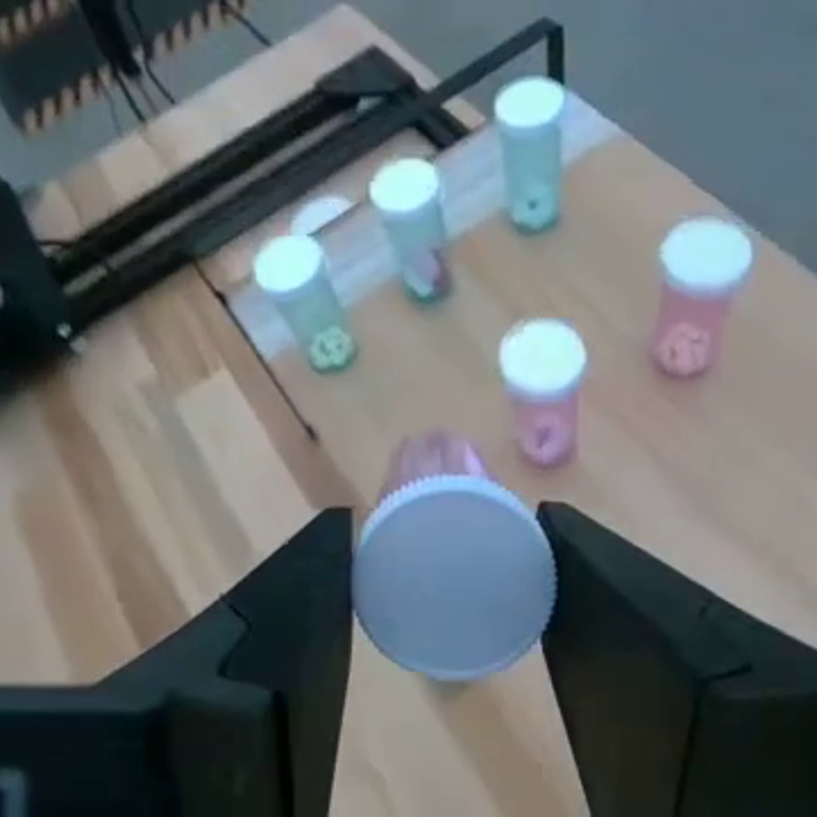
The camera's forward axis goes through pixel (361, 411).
(1) Using a camera-centered coordinate system with x right, y down, z forward, where is the pink white-capped medicine bottle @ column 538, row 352, in meters?
Solution: (0.051, -0.018, 0.225)
